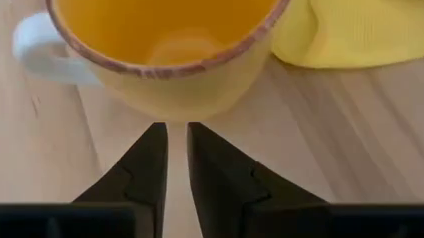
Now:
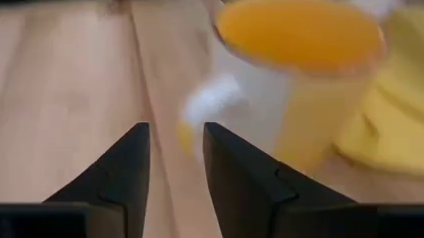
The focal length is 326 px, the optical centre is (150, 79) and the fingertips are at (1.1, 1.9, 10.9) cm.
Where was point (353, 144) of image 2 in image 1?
[291, 46]
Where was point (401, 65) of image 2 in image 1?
out of view
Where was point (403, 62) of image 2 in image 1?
out of view
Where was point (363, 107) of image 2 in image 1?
out of view
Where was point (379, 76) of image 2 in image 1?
out of view
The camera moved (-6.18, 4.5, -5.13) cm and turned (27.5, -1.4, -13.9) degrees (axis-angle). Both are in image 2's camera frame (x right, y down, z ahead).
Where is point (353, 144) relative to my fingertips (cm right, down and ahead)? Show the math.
Same point in image 1: (291, 46)
Lens distortion: small
Without the rotation = (291, 46) rotated by (-27.5, 1.4, 13.9) degrees = (299, 250)
Parallax in y = 250 − 144 = 106 px
Pixels from centre = 250 − 79 = 171 px
Depth = (focal length × move down − pixels from centre × move ahead) ÷ parallax = (326 × 4.5 − 171 × (-5.13)) ÷ 106 = (1467 − (-877.23)) ÷ 106 = 2344.23 ÷ 106 = 22.1 cm
Right of the camera ≈ 13.9 cm
Down from the camera ≈ 4.5 cm
Offset = (right, down, depth) − fingertips = (13.9, 4.5, 22.1) − (1.1, 1.9, 10.9) = (12.8, 2.6, 11.2) cm
If I closed now, would that point be between the fingertips? no
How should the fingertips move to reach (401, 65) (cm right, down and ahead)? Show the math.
Same point in image 1: out of view, so can't triangulate
Depth ≈ 27.2 cm
Right of the camera ≈ 21.3 cm
Down from the camera ≈ -1.2 cm
Offset = (right, down, depth) − fingertips = (21.3, -1.2, 27.2) − (1.1, 1.9, 10.9) = (20.2, -3.1, 16.3) cm
If I closed now, would that point be between the fingertips? no
